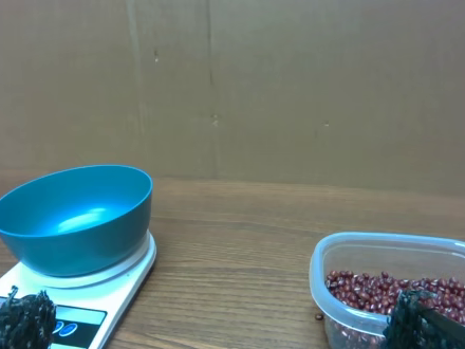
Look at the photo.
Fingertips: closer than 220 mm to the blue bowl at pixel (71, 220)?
no

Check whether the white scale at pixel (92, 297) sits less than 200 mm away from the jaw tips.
no

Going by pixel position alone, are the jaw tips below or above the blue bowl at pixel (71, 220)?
below

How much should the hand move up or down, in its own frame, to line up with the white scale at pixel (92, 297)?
169 mm down

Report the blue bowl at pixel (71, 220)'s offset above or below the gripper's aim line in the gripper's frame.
148 mm down

